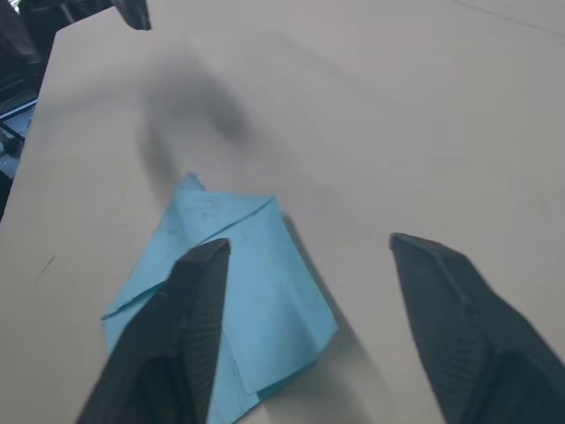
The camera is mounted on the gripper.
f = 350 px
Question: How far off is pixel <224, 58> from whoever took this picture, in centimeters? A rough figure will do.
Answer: 33 centimeters

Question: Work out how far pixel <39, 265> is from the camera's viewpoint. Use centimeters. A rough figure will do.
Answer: 21 centimeters

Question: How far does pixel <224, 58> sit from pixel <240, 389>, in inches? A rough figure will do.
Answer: 12 inches

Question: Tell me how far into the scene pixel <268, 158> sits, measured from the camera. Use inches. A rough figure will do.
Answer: 9 inches

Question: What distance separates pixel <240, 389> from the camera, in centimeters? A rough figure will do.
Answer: 14 centimeters

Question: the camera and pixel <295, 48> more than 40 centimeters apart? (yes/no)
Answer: no

